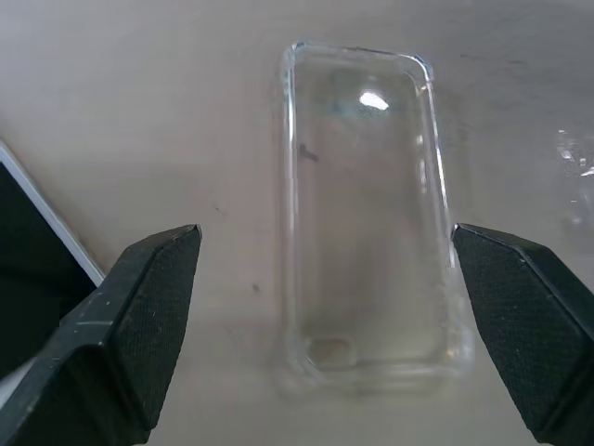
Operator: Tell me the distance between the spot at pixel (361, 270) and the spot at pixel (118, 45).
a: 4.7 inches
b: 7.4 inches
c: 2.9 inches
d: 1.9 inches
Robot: a: 4.7 inches
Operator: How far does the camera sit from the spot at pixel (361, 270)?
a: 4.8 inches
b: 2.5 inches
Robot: a: 4.8 inches
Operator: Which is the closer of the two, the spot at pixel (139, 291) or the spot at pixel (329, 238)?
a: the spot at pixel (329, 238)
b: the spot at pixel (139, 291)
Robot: b: the spot at pixel (139, 291)
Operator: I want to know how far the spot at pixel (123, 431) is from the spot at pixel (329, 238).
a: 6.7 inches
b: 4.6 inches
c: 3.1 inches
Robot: c: 3.1 inches
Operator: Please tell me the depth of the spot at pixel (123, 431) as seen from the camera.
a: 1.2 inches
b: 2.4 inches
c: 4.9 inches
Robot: b: 2.4 inches
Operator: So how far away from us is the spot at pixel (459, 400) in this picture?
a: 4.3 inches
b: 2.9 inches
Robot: a: 4.3 inches
